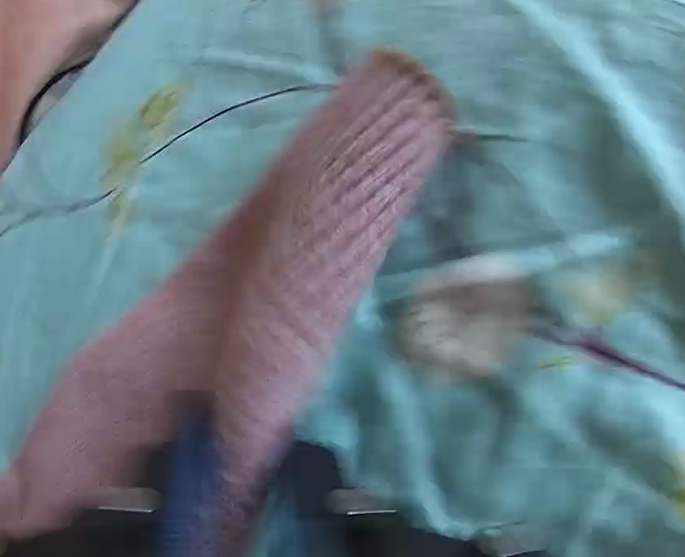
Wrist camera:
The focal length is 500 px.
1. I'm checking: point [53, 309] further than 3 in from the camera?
yes
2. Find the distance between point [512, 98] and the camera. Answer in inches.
Roughly 5.2 in from the viewpoint.
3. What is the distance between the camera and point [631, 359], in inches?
The camera is 4.0 in from point [631, 359].
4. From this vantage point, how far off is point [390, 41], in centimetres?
I'd estimate 16.3 cm.
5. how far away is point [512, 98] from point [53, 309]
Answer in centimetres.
Close to 19.8 cm.
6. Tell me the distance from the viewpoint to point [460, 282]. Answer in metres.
Its depth is about 0.125 m.
